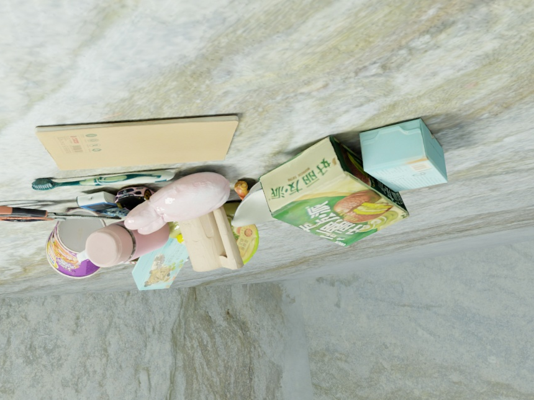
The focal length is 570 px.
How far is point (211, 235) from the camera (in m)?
0.885
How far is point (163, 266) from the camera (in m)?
1.129
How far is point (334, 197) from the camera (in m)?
0.766
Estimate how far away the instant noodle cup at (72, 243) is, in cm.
97.4
